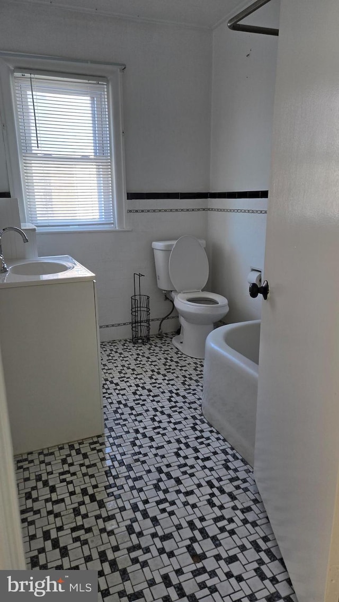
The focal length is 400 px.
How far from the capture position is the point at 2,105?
2.88 meters

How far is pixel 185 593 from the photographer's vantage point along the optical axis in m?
1.33

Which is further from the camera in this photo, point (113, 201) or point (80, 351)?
point (113, 201)

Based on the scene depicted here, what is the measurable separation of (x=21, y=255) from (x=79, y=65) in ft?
4.95

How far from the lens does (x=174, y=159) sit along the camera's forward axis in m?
3.48

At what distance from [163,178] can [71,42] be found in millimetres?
1203

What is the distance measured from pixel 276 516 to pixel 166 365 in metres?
1.69

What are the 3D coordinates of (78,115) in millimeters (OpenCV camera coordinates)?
(-714, -1460, 3141)

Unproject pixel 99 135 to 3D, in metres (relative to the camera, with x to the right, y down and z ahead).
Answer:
(-0.57, -1.34, 3.24)

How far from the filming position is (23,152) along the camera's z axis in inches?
120

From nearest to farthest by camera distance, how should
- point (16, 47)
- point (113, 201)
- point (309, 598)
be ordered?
point (309, 598)
point (16, 47)
point (113, 201)

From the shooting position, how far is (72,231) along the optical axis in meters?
3.27

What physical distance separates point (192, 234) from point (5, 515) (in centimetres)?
327

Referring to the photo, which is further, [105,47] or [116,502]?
[105,47]

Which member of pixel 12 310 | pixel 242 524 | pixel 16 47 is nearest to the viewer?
pixel 242 524

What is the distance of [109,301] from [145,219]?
79 cm

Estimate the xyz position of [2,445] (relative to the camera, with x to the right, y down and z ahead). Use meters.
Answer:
(-0.25, 0.22, 0.60)

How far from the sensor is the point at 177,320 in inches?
151

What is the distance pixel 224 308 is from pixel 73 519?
1845mm

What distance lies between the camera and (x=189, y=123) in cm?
346

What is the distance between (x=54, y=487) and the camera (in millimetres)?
1815

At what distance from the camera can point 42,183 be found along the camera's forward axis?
3.16m

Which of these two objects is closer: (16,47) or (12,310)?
(12,310)
